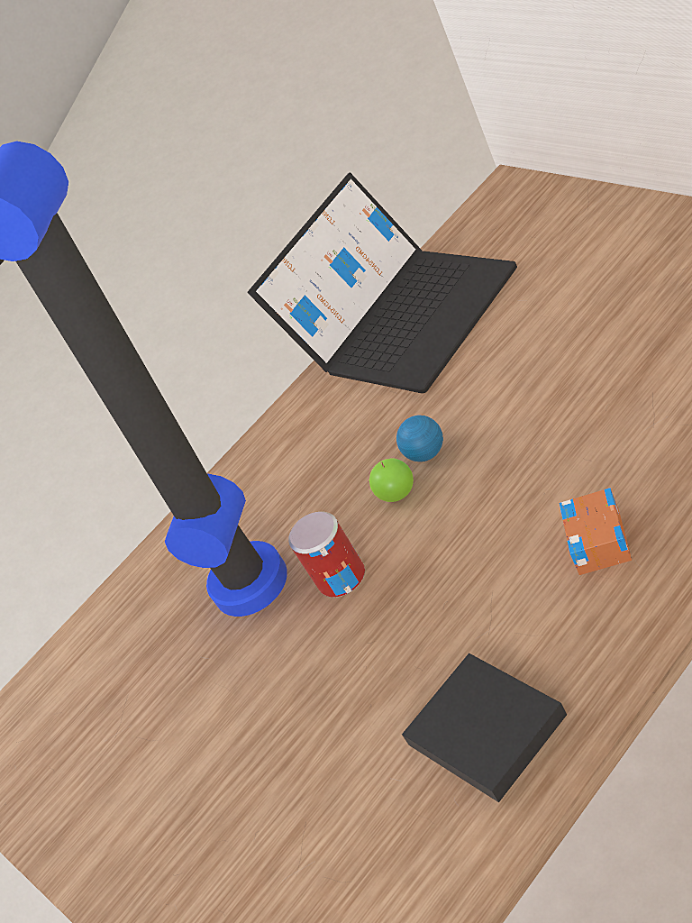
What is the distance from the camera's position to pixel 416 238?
153.53 inches

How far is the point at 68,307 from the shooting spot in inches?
59.59

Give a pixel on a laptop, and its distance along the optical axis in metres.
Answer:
(375,294), 2.256 metres

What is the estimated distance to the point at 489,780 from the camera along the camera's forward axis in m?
1.518

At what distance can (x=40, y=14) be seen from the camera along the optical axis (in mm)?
5442

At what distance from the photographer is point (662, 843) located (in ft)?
7.634

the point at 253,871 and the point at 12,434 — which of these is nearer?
the point at 253,871

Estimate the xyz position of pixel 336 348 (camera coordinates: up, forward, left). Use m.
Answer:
(0.192, 2.202, 0.016)

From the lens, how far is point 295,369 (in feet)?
12.129

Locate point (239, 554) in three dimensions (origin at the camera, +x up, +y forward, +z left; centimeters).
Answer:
(-13.2, 184.7, 15.2)

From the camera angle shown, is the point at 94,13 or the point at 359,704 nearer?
the point at 359,704

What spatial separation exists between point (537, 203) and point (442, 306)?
286 mm

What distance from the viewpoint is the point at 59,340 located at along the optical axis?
14.130 ft

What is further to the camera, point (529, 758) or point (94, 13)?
point (94, 13)

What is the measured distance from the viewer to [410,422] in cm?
193.0

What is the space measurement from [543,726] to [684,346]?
26.21 inches

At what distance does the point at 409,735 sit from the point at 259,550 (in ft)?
1.417

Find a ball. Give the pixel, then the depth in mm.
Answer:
(419, 438), 1916 mm

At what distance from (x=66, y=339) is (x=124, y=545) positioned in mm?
1958
